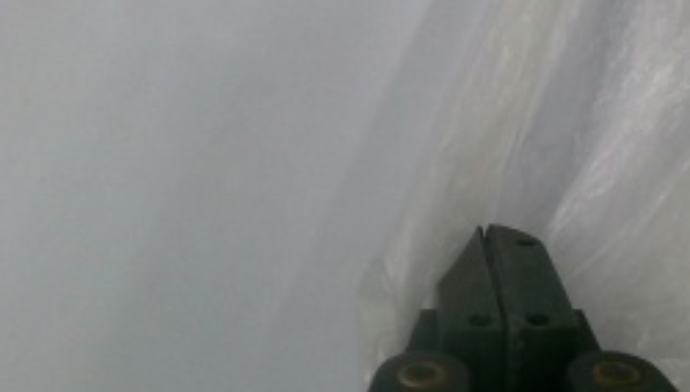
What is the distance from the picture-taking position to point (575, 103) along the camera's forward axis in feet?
0.34

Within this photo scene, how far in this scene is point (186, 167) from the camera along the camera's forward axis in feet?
0.46

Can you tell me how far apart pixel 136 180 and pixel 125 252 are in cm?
1.6

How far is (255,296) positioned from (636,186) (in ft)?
0.26

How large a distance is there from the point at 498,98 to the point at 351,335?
53mm

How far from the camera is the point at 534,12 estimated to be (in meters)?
0.10

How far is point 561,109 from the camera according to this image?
0.10m

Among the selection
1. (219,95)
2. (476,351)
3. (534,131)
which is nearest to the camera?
(476,351)

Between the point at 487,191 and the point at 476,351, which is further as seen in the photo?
the point at 487,191

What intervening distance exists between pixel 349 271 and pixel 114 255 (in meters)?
0.06

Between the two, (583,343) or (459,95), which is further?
(459,95)

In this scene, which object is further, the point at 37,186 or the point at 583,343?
the point at 37,186

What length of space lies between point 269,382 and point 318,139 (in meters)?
0.05

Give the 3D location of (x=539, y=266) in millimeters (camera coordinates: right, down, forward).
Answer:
(30, 11, 89)

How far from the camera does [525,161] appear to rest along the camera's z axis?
4.22 inches

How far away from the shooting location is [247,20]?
0.465ft

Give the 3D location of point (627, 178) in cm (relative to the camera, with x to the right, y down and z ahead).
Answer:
(5.0, -0.3, 10.0)

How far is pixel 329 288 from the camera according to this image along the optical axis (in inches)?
4.80

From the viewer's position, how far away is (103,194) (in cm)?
14.5

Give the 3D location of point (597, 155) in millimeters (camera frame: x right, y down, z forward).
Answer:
(45, -7, 103)

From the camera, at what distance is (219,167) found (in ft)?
0.45

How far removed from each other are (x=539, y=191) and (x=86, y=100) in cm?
10.7

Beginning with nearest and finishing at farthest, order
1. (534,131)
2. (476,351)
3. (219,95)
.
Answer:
(476,351), (534,131), (219,95)
